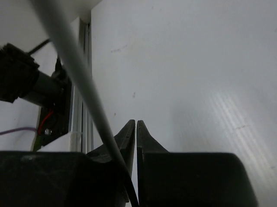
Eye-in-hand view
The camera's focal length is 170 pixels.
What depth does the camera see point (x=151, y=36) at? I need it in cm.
28.6
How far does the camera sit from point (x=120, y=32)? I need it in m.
0.350
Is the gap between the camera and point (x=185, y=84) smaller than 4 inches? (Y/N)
N
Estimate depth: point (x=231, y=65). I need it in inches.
7.3
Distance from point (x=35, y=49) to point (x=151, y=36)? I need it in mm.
480
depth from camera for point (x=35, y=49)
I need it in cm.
57.2
